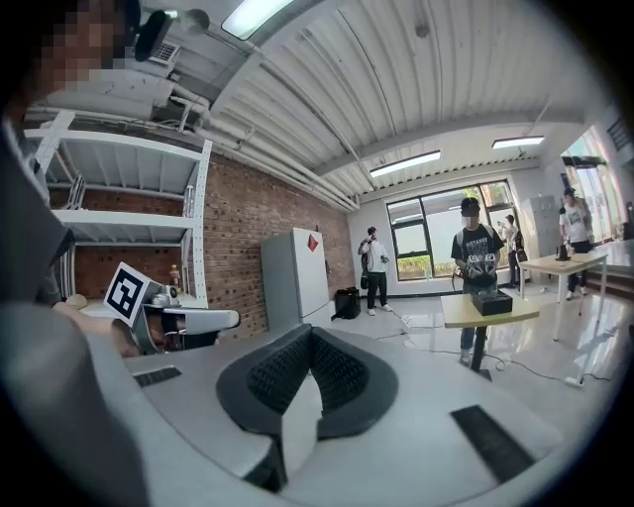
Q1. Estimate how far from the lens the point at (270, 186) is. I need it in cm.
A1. The camera is 205.4 cm from the point at (270, 186).

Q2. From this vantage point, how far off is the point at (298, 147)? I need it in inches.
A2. 78.8 in, roughly.

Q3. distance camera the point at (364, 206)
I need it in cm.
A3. Estimated at 399.5 cm.

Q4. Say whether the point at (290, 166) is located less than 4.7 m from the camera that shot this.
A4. Yep.

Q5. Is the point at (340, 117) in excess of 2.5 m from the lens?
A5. Nope.

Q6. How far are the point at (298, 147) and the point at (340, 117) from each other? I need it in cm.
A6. roughly 74.8 cm

